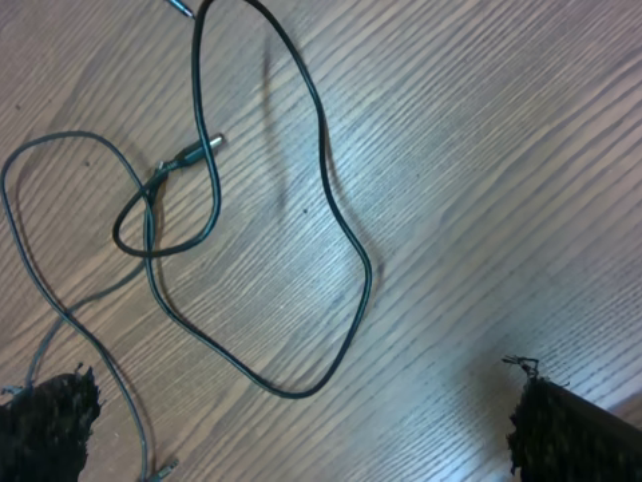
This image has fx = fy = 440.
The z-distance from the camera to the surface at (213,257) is 0.351m.
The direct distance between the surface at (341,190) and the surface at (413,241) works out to 0.066m.
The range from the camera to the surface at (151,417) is 0.371m.
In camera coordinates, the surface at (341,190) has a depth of 0.329m.
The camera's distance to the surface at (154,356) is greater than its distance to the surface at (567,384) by 0.055m.
